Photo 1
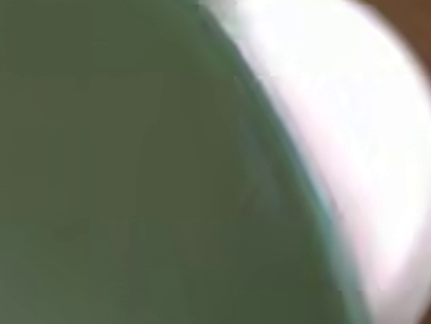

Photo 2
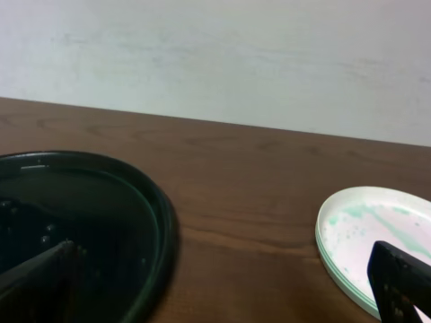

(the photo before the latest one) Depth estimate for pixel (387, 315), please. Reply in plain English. Looking through the camera, pixel (387, 315) is about 13.2 inches away.
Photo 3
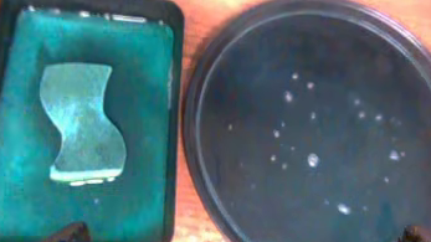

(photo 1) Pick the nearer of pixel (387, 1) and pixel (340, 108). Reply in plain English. Weighing pixel (387, 1) against pixel (340, 108) for camera distance, the nearer is pixel (340, 108).
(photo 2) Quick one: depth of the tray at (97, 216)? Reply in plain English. The camera is separated from the tray at (97, 216) by 13.7 inches.
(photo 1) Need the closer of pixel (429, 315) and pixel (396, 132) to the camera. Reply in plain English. Out of pixel (429, 315) and pixel (396, 132), closest to the camera is pixel (396, 132).
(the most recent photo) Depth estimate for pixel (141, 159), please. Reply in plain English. The distance from the camera to pixel (141, 159) comes out to 16.7 inches.
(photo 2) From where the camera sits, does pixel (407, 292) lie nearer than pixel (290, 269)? Yes
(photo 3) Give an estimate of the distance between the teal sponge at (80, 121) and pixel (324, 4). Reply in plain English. The distance separating the teal sponge at (80, 121) and pixel (324, 4) is roughly 13.1 inches.
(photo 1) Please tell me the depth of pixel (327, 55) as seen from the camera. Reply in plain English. In camera coordinates, pixel (327, 55) has a depth of 13.5 inches.
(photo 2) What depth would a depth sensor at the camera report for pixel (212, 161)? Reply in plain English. The picture puts pixel (212, 161) at a depth of 19.0 inches.
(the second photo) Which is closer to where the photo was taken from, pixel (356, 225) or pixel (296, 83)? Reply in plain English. Weighing pixel (356, 225) against pixel (296, 83) for camera distance, the nearer is pixel (356, 225).
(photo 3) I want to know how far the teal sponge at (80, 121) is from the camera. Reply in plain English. The estimated depth of the teal sponge at (80, 121) from the camera is 15.7 inches.
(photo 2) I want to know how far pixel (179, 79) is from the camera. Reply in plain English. The picture puts pixel (179, 79) at a depth of 23.3 inches.
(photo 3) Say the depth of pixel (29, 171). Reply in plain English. The distance from the camera to pixel (29, 171) comes out to 15.8 inches.
